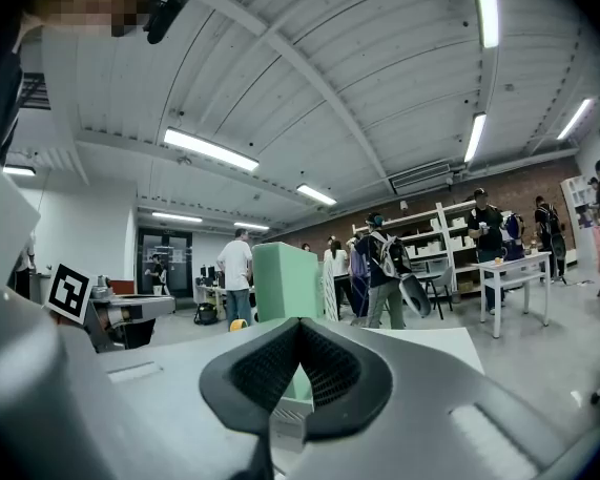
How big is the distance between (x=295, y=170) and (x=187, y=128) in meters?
1.857

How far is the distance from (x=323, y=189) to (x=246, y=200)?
1.872 meters

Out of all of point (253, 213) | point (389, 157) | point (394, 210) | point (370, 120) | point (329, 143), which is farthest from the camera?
point (253, 213)

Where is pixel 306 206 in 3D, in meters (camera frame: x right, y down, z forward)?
(0.160, -0.858, 4.002)

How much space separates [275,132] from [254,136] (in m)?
0.289

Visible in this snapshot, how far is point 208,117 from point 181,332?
3.426 meters

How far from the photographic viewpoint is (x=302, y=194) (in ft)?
12.434

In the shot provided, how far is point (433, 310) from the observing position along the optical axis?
2.024 meters

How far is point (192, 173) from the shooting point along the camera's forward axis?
2.421m

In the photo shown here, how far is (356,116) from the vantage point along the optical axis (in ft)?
5.412

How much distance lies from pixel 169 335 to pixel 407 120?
4983mm

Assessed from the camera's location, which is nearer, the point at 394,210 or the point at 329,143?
the point at 329,143

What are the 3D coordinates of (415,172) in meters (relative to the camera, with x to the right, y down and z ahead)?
(2.292, -1.330, 2.604)

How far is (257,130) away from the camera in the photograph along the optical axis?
5.923 ft

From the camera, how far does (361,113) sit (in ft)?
5.285

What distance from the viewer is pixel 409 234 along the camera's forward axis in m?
2.994

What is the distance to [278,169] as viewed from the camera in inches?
107.03

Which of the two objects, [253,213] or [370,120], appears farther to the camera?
[253,213]

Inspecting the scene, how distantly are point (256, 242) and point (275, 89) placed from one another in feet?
14.907

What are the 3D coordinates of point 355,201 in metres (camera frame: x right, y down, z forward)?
(1.505, -1.049, 4.098)

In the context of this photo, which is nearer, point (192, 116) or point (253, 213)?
point (192, 116)

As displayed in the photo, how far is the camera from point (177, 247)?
4499 millimetres

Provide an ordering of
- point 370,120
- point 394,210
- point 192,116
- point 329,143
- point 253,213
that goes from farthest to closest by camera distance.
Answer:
point 253,213
point 394,210
point 329,143
point 370,120
point 192,116
